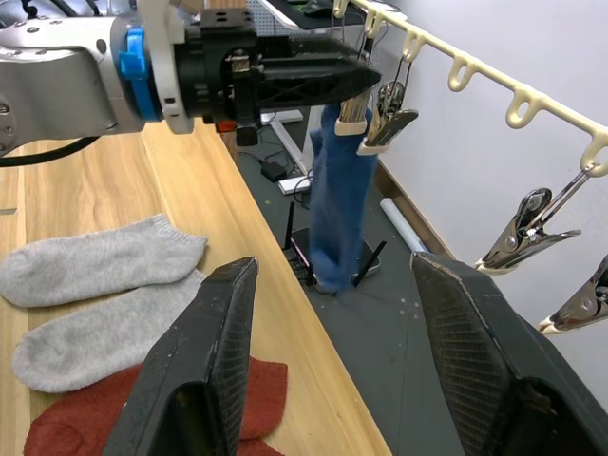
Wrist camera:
> Quick check: how far is point (14, 120) from point (229, 316) (cm)? Return JSON.
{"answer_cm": 18.9}
> the depth at point (179, 272) (cm)? Return JSON.
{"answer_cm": 36.9}
> how far is point (140, 294) from point (124, 164) in real life
(Unit: cm) Return JSON.
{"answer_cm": 21.2}
> Compute the depth of point (124, 164) in camera coordinates. (Unit: cm) Return JSON.
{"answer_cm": 48.4}
> What distance is point (140, 294) from the camera at (cm)? Return JSON.
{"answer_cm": 35.0}
> Could you tell me how far apart point (301, 65) and point (179, 272) really are (cm)? Return JSON.
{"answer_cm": 24.8}
> Taking 10 centimetres as the threshold, is point (229, 316) beyond it from the camera? Return JSON.
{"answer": false}
> Which of point (301, 65) and point (26, 273) is the camera farther from? Return JSON.
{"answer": "point (26, 273)"}
